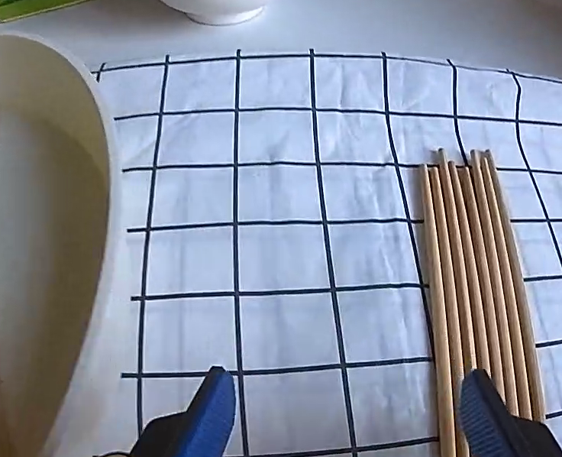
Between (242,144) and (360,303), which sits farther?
(242,144)

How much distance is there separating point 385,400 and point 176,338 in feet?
0.33

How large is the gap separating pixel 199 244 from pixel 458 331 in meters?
0.14

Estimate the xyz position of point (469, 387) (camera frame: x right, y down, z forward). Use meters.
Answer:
(0.047, 0.040, 0.105)

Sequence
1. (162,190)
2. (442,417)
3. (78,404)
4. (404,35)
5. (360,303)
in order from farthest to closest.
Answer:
(404,35), (162,190), (360,303), (442,417), (78,404)

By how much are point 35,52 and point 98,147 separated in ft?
0.21

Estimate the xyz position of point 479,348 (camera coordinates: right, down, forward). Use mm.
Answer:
(95, 58, 206)

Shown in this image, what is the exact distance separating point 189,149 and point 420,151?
0.451ft

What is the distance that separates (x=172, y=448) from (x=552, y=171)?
290 millimetres

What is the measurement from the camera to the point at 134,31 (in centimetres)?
33.6

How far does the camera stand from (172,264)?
230 mm

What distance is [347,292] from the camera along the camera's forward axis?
0.22 metres

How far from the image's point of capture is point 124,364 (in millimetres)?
202

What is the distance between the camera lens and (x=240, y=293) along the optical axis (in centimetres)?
22.2

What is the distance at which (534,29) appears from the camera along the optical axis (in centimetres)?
37.6

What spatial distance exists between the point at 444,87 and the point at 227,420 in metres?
0.25

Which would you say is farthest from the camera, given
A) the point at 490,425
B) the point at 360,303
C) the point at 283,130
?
the point at 283,130

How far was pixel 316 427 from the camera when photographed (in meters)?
0.19

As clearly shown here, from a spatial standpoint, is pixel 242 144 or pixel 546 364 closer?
pixel 546 364

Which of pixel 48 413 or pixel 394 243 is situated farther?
pixel 394 243

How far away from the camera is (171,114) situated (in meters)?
0.28

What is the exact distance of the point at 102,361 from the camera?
138 millimetres

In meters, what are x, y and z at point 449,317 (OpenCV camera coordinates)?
(0.082, 0.043, 0.215)
